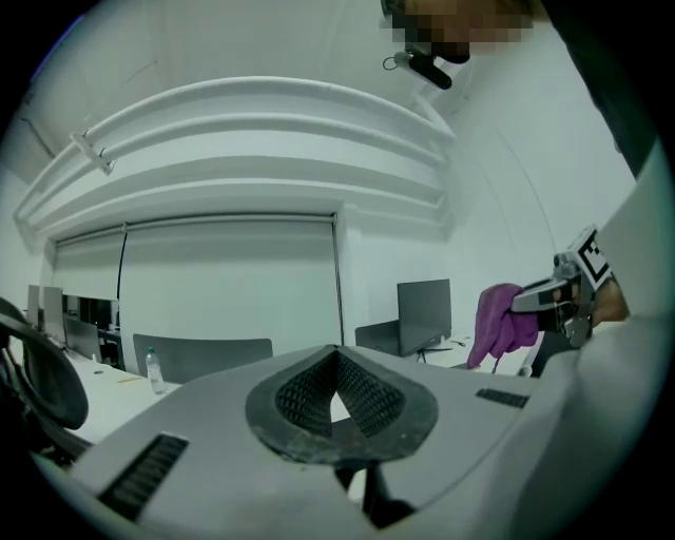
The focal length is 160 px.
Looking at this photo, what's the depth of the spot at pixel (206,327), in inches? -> 31.4 inches.
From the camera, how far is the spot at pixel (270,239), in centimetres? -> Roughly 102.8 centimetres from the viewpoint.
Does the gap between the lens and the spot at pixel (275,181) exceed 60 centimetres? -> Yep.
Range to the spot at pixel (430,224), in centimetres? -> About 127.6 centimetres from the camera.
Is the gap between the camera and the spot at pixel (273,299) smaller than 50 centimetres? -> Nope.
